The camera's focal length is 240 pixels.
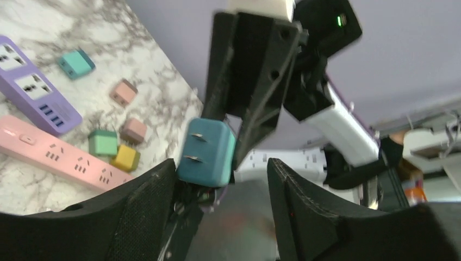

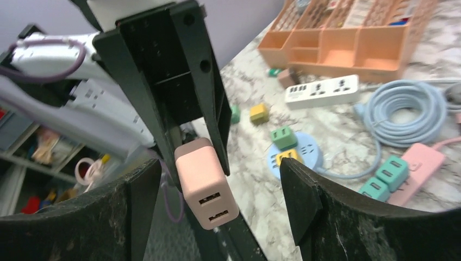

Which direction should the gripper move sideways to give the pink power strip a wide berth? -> left
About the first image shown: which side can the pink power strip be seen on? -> left
